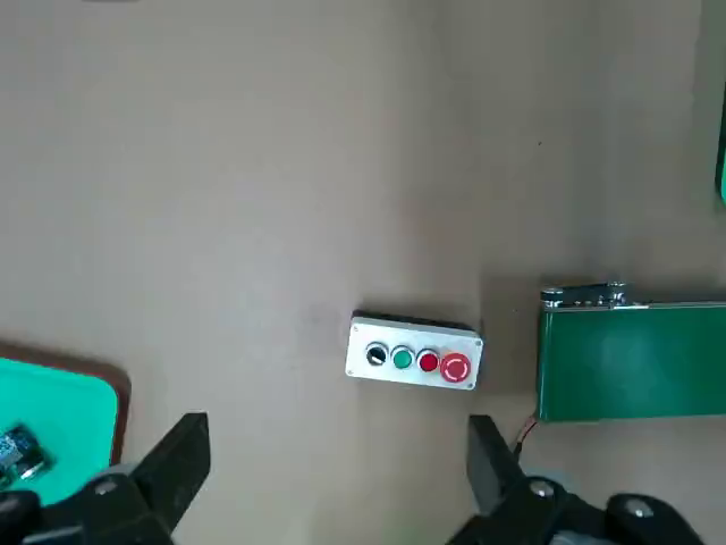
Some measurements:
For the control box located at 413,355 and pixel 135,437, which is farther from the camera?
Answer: Pixel 135,437
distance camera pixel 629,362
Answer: 577 millimeters
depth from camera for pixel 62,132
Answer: 569 millimeters
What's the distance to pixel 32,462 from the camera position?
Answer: 619 millimeters
